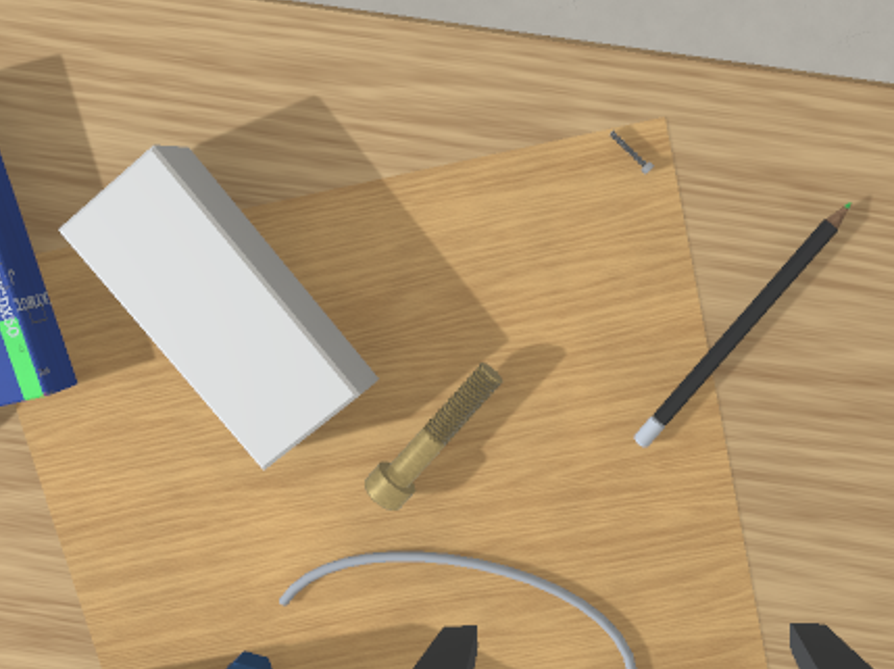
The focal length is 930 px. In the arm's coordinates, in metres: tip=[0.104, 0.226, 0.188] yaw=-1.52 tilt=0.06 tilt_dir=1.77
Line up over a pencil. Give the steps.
Pencil: pixel (740, 328)
Where the gripper would land: (630, 354)
Error right in the picture ≈ 0.043 m
Error up in the picture ≈ 0.012 m
Picture right, in the arm's axes = (cos(yaw), sin(yaw)) = (cos(-1.52), sin(-1.52)) = (0.051, -0.999)
Picture up, in the arm's axes = (-sin(yaw), cos(yaw)) = (0.999, 0.051)
Move = error right · picture right + error up · picture up = 0.043 · (0.051, -0.999) + 0.012 · (0.999, 0.051) = (0.014, -0.042) m
Target = tip + move = (0.104, 0.226) + (0.014, -0.042) = (0.118, 0.184) m
Distance to move = √(0.014² + (-0.042)²) = 0.044 m
Lined up already (within 0.02 m)? 0.044 ≥ 0.02, so no
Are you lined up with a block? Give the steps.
Block: pixel (217, 301)
Where the gripper would land: (630, 354)
Error right in the picture ≈ -0.153 m
Error up in the picture ≈ 0.024 m
Picture right, in the arm's axes = (cos(yaw), sin(yaw)) = (cos(-1.52), sin(-1.52)) = (0.051, -0.999)
Picture up, in the arm's axes = (-sin(yaw), cos(yaw)) = (0.999, 0.051)
Move = error right · picture right + error up · picture up = -0.153 · (0.051, -0.999) + 0.024 · (0.999, 0.051) = (0.016, 0.154) m
Target = tip + move = (0.104, 0.226) + (0.016, 0.154) = (0.120, 0.380) m
Distance to move = √(0.016² + 0.154²) = 0.155 m
Lined up (within 0.02 m)? 0.155 ≥ 0.02, so no
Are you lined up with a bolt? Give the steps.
Bolt: pixel (630, 151)
Where the gripper would land: (630, 354)
Error right in the picture ≈ -0.001 m
Error up in the picture ≈ 0.079 m
Picture right, in the arm's axes = (cos(yaw), sin(yaw)) = (cos(-1.52), sin(-1.52)) = (0.051, -0.999)
Picture up, in the arm's axes = (-sin(yaw), cos(yaw)) = (0.999, 0.051)
Move = error right · picture right + error up · picture up = -0.001 · (0.051, -0.999) + 0.079 · (0.999, 0.051) = (0.079, 0.005) m
Target = tip + move = (0.104, 0.226) + (0.079, 0.005) = (0.183, 0.231) m
Distance to move = √(0.079² + 0.005²) = 0.079 m
Lined up (within 0.02 m)? 0.079 ≥ 0.02, so no
